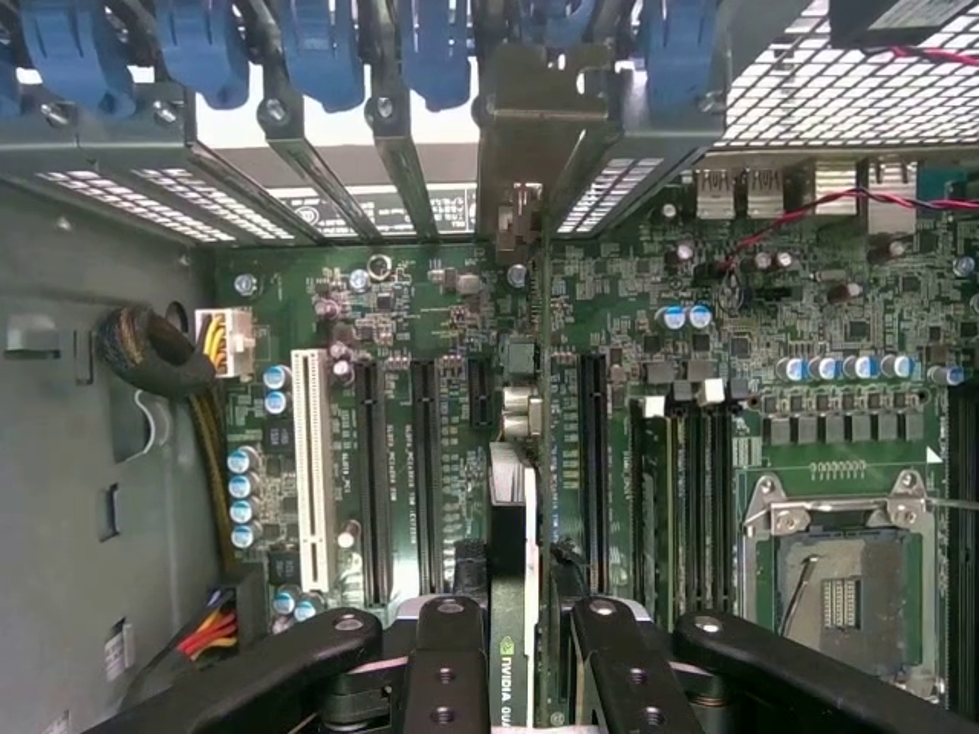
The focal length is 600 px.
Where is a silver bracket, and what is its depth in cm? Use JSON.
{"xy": [528, 139], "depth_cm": 12.2}
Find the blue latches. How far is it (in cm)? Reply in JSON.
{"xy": [321, 46], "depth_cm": 9.8}
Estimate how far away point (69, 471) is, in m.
0.15
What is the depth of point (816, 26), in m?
0.12
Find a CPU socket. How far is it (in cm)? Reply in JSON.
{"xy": [832, 581], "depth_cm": 23.0}
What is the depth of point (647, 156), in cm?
12.8
